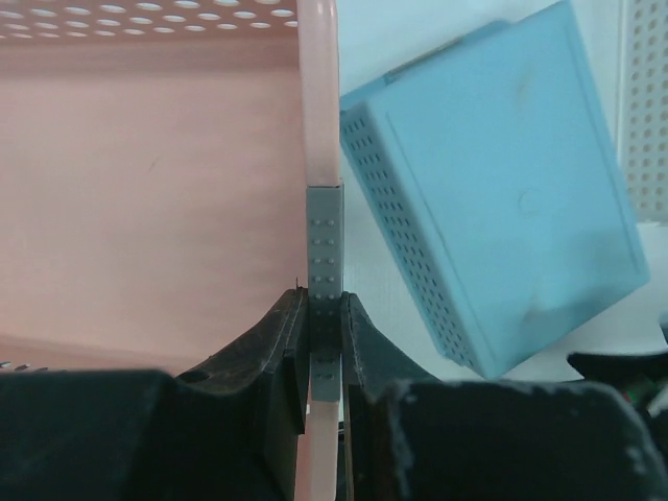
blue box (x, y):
(501, 188)
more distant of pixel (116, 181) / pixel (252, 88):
pixel (116, 181)
